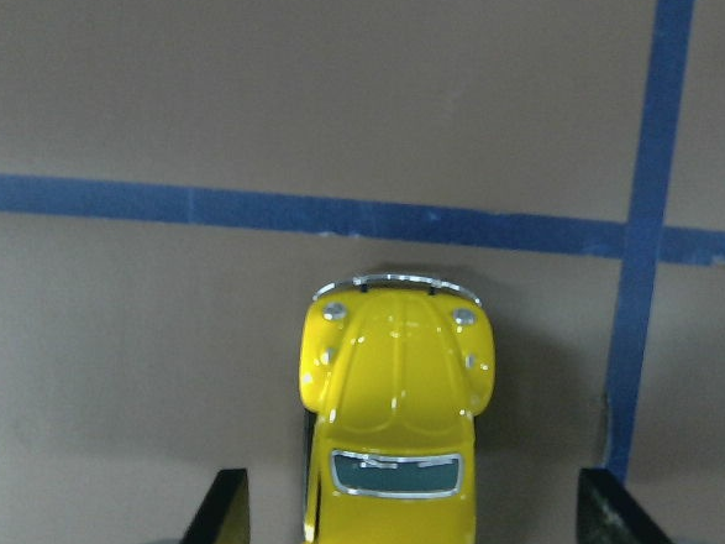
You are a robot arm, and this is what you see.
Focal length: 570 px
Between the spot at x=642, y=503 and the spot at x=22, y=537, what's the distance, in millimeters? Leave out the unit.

179

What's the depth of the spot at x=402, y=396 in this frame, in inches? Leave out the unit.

5.1

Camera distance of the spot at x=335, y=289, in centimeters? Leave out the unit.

14.8

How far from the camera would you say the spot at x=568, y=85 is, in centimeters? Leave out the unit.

15.1

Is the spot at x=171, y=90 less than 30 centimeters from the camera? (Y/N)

Y

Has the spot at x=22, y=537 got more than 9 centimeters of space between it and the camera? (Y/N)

Y

